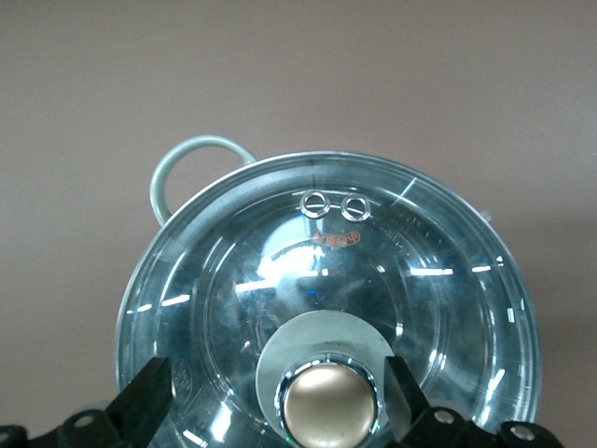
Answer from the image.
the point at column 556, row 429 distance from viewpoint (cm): 33
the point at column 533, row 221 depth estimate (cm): 33
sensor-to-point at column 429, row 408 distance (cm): 11
